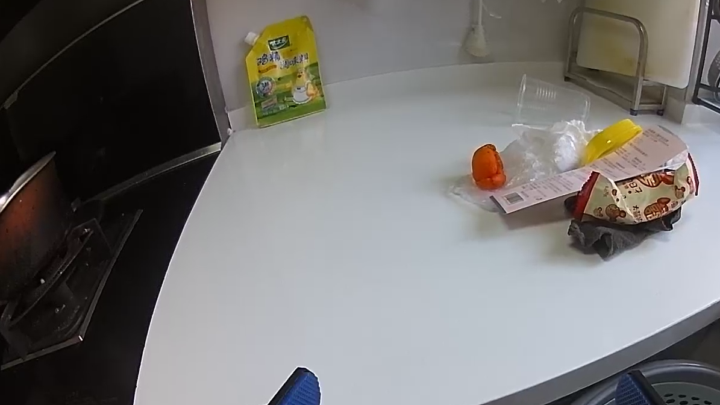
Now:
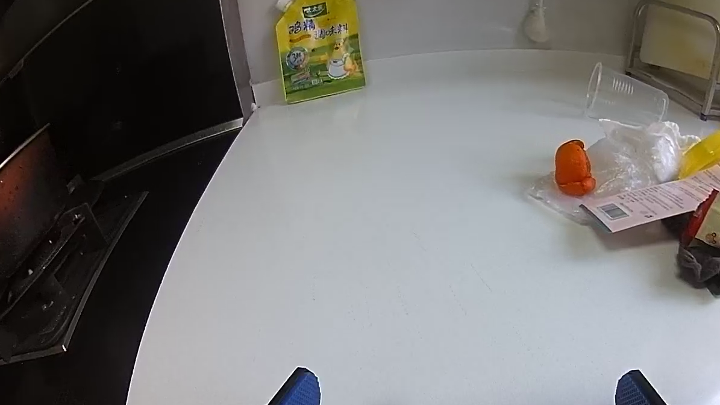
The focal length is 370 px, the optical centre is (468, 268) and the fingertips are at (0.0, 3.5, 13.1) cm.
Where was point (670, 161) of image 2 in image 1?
[570, 154]
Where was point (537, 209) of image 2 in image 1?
[455, 203]
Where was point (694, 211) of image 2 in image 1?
[579, 191]
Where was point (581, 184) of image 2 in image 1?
[491, 180]
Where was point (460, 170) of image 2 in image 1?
[398, 178]
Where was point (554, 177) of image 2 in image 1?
[472, 176]
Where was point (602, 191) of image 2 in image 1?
[511, 184]
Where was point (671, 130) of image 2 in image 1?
[575, 127]
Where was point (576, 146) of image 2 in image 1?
[488, 149]
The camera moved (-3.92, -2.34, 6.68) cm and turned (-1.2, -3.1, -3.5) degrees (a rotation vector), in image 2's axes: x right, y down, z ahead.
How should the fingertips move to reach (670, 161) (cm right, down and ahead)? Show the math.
In image 1: (570, 154)
Lens distortion: too large to triangulate
Depth ≈ 25.2 cm
Right of the camera ≈ 16.0 cm
Down from the camera ≈ -8.4 cm
Offset = (right, down, depth) - fingertips = (16.0, -8.4, 25.2) - (0.0, 3.5, 13.1) = (16.0, -11.9, 12.1) cm
Would closing now pinch that exact spot? no
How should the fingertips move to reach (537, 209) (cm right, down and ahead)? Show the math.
In image 1: (455, 203)
Lens distortion: small
With the camera's turn undone = (455, 203) rotated by (1.2, 3.1, 3.5) degrees = (479, 195)
Shift in x = 479 - 537 = -58 px
Pixels from centre = 479 - 468 = 11 px
Depth = (focal length · move right - pixels from centre · move ahead) / shift = (370 · (-3.92) - 11 · 6.68) / (-58) = (-1450.4 - 73.48) / (-58) = -1523.88 / (-58) = 26.3 cm
Right of the camera = (x - centre x) · depth / focal length = (537 - 468) · 26.3 / 370 = 4.9 cm
Down from the camera = (y - centre y) · depth / focal length = (209 - 268) · 26.3 / 370 = -4.2 cm
Offset = (right, down, depth) - fingertips = (4.9, -4.2, 26.3) - (0.0, 3.5, 13.1) = (4.9, -7.7, 13.2) cm
Would closing now pinch that exact spot? no
